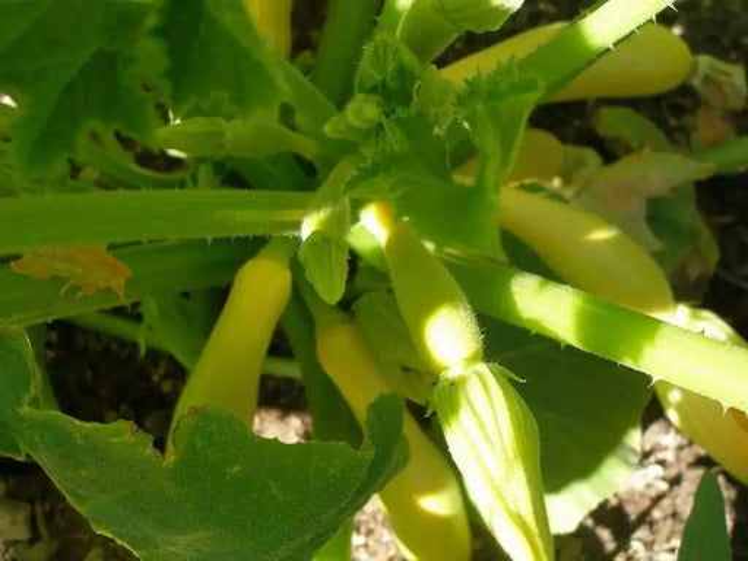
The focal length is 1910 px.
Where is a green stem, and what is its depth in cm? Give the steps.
Pixel: (161, 345)
Edges: (67, 319), (298, 374)
Size in the image = √((298 − 67)² + (374 − 319)²) = 237 px
True size ≈ 14.8 cm
Distance from the camera = focal length × true size ÷ size in the image = 1910 × 14.8 ÷ 237 = 119.3 cm
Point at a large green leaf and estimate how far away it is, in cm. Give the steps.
Pixel: (573, 417)
Edges: (535, 335), (608, 495)
Size in the image = √((608 − 535)² + (495 − 335)²) = 176 px
True size ≈ 10.8 cm
Distance from the camera = focal length × true size ÷ size in the image = 1910 × 10.8 ÷ 176 = 117.2 cm
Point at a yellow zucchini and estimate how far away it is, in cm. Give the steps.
Pixel: (602, 76)
Edges: (444, 67), (690, 65)
Size in the image = √((690 − 444)² + (67 − 65)²) = 246 px
True size ≈ 15.0 cm
Distance from the camera = focal length × true size ÷ size in the image = 1910 × 15.0 ÷ 246 = 116.5 cm
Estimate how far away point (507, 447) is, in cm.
89.9
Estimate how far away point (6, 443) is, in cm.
92.2
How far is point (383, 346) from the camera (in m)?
1.066
